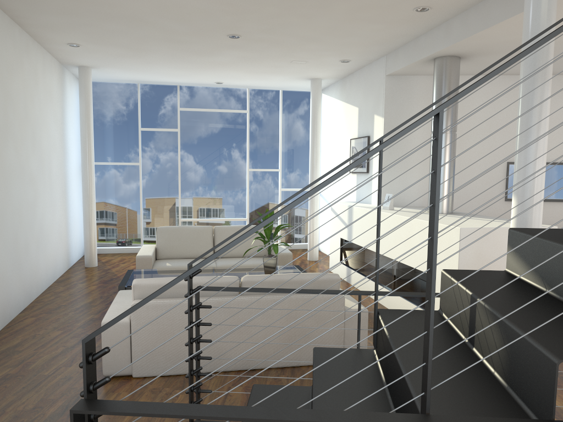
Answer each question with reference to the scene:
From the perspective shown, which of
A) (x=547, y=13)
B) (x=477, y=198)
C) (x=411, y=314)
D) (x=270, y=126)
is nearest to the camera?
(x=411, y=314)

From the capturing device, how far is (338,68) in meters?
5.73

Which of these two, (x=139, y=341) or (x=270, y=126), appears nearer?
(x=139, y=341)

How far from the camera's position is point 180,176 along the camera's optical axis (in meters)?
7.10

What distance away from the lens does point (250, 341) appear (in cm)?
293

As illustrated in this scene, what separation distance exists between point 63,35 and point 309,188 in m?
3.38

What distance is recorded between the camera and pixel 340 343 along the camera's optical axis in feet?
9.99

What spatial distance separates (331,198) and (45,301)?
388 cm

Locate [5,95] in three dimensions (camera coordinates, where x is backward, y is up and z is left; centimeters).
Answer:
(-379, 99, 215)

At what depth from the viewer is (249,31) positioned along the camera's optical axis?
13.8 feet

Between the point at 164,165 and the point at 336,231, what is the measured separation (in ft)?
9.42

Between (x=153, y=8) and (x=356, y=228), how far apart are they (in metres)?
2.78

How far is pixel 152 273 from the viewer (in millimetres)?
4337

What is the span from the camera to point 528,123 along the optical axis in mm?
2464

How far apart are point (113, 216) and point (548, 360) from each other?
263 inches

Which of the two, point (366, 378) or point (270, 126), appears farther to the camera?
point (270, 126)

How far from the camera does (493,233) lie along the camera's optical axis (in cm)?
326

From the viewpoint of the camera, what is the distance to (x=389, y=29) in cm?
412

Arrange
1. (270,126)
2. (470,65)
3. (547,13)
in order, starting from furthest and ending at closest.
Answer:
(270,126) → (470,65) → (547,13)

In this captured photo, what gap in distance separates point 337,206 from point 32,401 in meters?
3.84

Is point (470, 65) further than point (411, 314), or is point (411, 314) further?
point (470, 65)

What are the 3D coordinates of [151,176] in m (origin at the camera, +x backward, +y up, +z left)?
(-7.05, 0.69, 1.88)

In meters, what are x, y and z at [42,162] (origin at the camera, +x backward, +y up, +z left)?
(-4.81, 0.61, 2.36)
